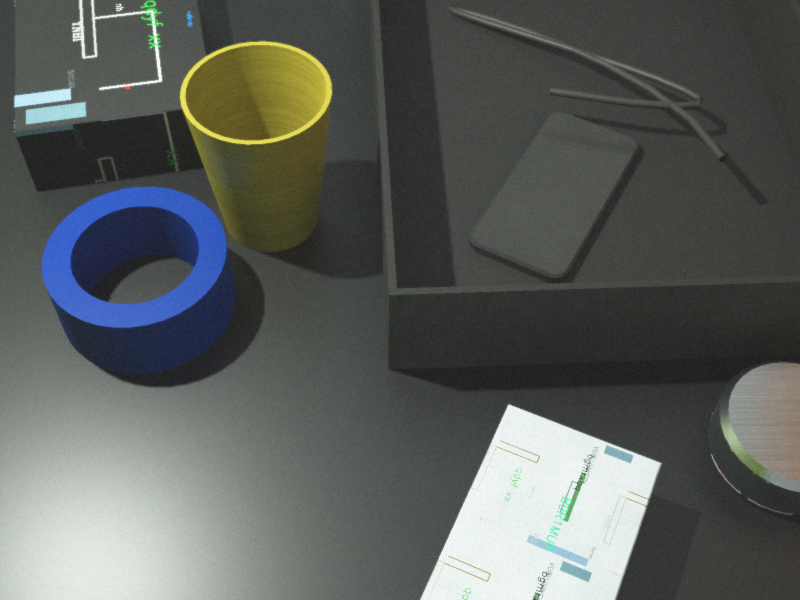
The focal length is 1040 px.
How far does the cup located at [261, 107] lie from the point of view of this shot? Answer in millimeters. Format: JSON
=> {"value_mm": 677}
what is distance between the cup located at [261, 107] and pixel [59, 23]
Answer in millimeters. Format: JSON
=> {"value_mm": 177}
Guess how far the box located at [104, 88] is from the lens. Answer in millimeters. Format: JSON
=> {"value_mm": 698}
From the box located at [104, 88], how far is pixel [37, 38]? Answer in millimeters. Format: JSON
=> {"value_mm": 75}
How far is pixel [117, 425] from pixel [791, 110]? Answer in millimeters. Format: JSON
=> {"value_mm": 508}
